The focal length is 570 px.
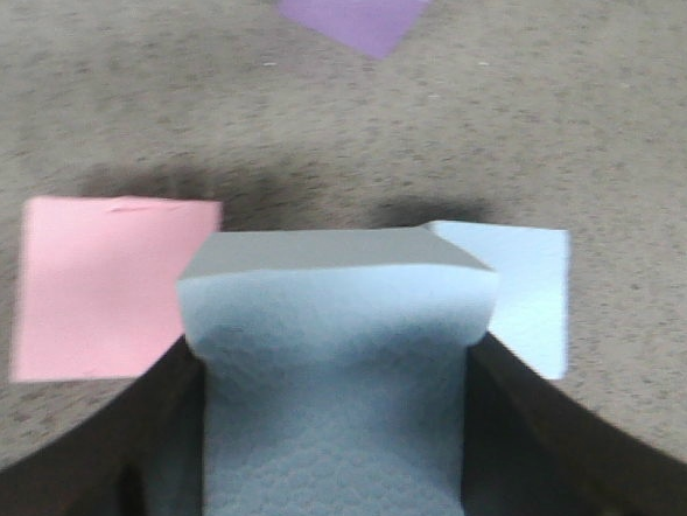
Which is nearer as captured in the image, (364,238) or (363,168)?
(364,238)

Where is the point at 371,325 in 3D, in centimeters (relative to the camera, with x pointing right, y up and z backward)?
(0.5, -1.2, -10.3)

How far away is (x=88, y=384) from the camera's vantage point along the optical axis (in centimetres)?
24.6

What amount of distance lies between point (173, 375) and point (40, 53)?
0.711 ft

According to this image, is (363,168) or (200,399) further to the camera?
(363,168)

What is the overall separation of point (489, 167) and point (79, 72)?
203mm

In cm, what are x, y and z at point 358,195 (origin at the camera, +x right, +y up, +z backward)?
(0.8, 3.1, -28.2)

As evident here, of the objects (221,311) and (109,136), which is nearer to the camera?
(221,311)

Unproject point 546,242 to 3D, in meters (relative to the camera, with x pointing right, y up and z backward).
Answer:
(0.083, 0.007, -0.235)

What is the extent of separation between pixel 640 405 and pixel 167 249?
25.9 cm

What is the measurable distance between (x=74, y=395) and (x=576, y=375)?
24.2cm

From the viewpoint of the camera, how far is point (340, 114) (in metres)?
0.282

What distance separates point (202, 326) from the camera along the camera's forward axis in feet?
0.326

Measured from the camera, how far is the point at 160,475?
3.22 inches

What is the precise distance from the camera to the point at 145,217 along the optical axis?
0.652 ft

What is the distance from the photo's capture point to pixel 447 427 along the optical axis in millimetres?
110

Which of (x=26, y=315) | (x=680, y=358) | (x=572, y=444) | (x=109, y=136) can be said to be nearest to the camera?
(x=572, y=444)

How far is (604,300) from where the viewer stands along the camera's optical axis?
0.311 metres

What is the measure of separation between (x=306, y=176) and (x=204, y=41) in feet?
0.262

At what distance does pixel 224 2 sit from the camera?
0.272m

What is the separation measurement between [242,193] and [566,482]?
0.217 meters

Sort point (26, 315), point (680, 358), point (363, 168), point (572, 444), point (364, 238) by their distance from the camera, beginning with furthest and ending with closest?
point (680, 358) > point (363, 168) > point (26, 315) > point (364, 238) > point (572, 444)

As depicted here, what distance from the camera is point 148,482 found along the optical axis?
0.077 m
